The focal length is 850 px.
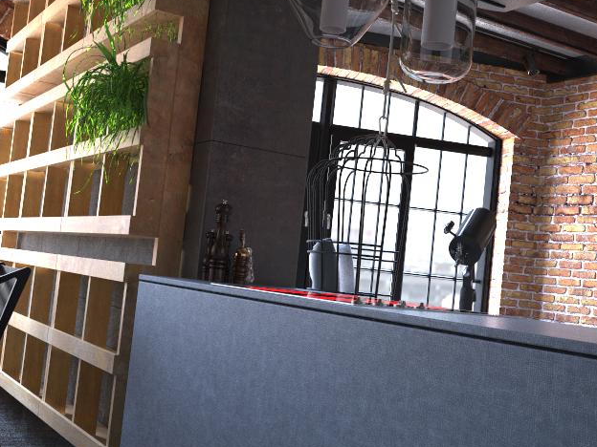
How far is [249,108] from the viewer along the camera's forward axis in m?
3.13

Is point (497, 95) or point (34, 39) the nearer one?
point (34, 39)

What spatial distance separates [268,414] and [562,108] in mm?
5045

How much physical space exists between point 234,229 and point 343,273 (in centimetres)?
183

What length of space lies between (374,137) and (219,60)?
1.89 metres

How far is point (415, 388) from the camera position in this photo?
5.16 ft

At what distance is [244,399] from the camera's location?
2.16 metres

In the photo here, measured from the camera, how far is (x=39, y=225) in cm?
423

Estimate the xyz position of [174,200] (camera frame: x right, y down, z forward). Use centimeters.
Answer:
(-46, -9, 315)

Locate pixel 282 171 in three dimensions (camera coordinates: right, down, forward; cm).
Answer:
(-6, -20, 320)

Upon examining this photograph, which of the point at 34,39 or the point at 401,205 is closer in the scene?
the point at 34,39

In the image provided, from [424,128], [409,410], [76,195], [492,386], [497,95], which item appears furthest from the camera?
[424,128]

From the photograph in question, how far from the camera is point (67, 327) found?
153 inches

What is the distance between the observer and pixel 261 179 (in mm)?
3161

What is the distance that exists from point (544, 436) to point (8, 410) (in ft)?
13.1

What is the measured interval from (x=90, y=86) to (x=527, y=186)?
422cm

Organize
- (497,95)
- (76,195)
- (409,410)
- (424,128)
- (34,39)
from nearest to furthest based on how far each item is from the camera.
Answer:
(409,410)
(76,195)
(34,39)
(497,95)
(424,128)

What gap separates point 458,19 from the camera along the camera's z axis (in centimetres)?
220

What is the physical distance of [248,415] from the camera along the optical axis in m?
2.13

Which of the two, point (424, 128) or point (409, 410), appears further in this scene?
point (424, 128)

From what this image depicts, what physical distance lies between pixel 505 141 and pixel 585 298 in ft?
4.66

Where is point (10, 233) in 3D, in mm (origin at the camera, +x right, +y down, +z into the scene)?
(-1859, 65, 5564)

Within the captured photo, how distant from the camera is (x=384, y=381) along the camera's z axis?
5.45 feet
